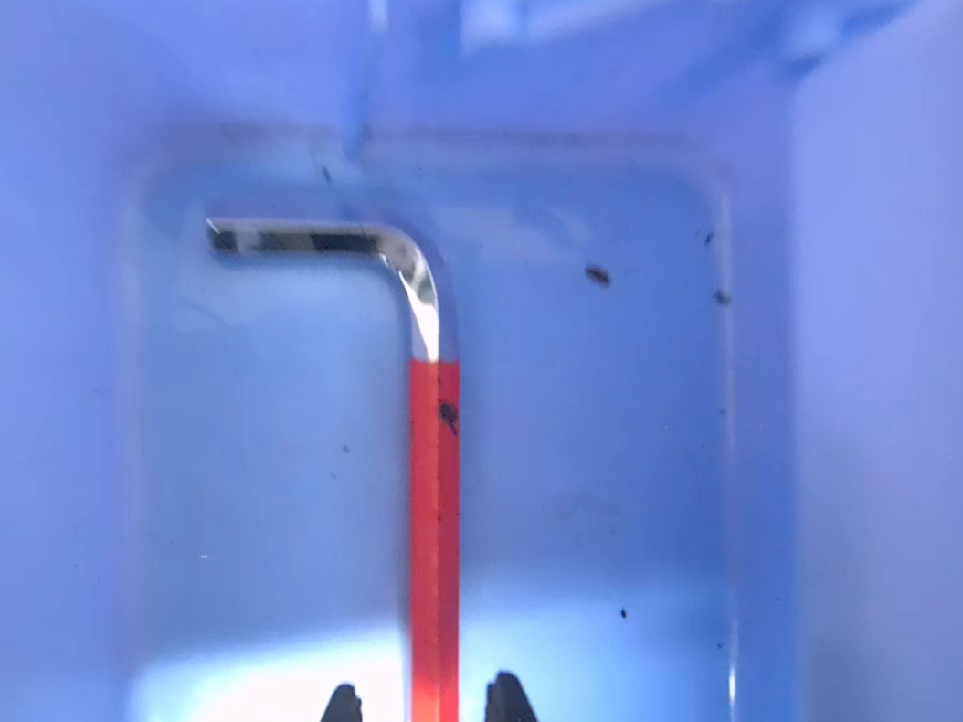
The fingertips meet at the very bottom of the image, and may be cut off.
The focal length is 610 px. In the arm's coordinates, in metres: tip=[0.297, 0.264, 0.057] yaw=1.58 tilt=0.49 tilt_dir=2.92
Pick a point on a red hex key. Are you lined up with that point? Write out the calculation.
Red hex key: pixel (435, 513)
Going straight down, the gripper lands at: (382, 616)
Offset right in the image ~ 0.011 m
Offset up in the image ~ 0.021 m
Image right, in the arm's axes = (cos(yaw), sin(yaw)) = (cos(1.58), sin(1.58)) = (-0.009, 1.000)
Image up, in the arm's axes = (-sin(yaw), cos(yaw)) = (-1.000, -0.009)
Move = offset right * image right + offset up * image up = 0.011 * (-0.009, 1.000) + 0.021 * (-1.000, -0.009) = (-0.021, 0.011) m
New position = tip + move = (0.297, 0.264) + (-0.021, 0.011) = (0.276, 0.275) m
Length of the move = sqrt((-0.021)**2 + 0.011**2) = 0.024 m
Lined up (within 0.02 m)? 0.024 >= 0.02, so no
